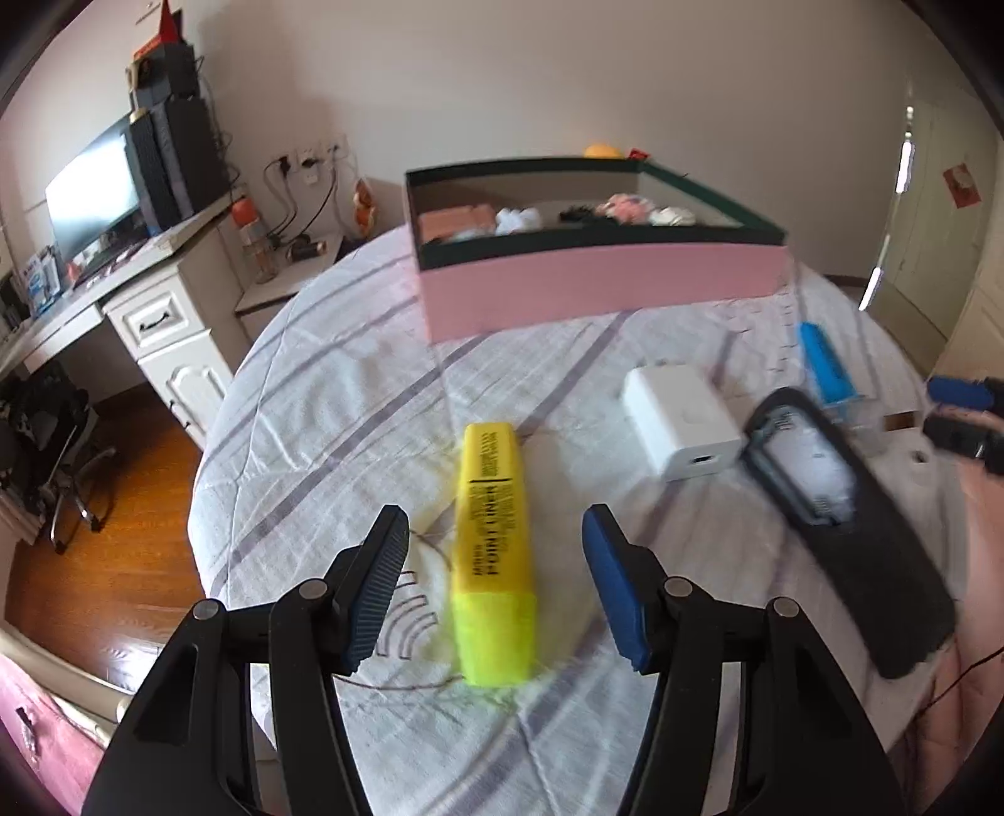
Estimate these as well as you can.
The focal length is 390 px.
**Question:** I'm wondering whether the yellow highlighter is less wide than 5 cm. Answer yes or no.
**Answer:** yes

**Question:** Guess how far the white charger is from the lens.
**Answer:** Somewhere near 14.4 cm.

**Question:** Which is the more distant of the yellow highlighter and the pink box?
**Answer:** The farther one is the pink box.

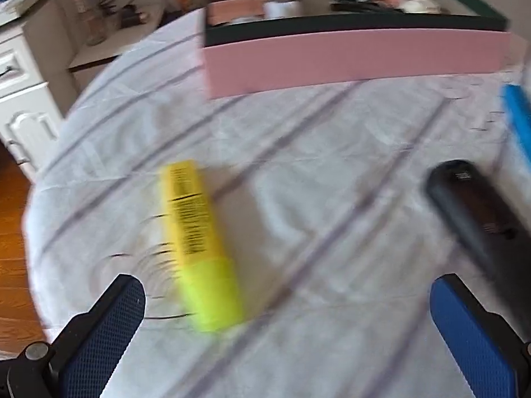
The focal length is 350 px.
**Question:** Guess how far the yellow highlighter is from the lens.
**Answer:** Somewhere near 15.9 cm.

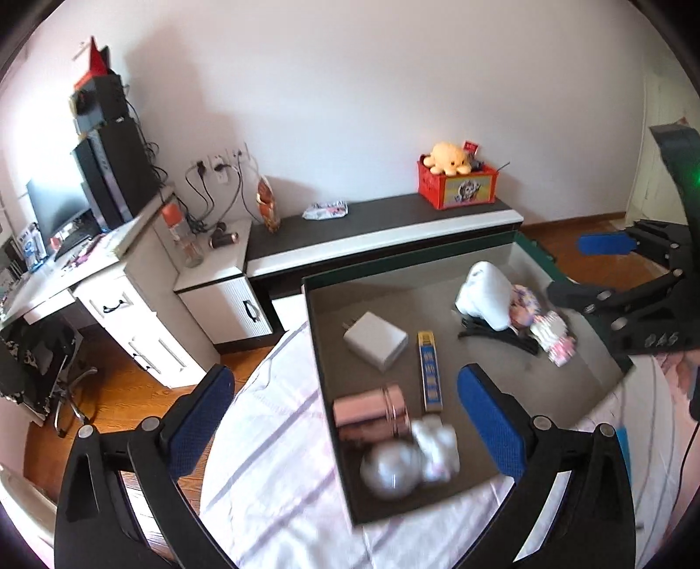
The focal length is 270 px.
**Question:** Guess how far the pink metallic cylinder is from the lens.
**Answer:** Somewhere near 17.6 cm.

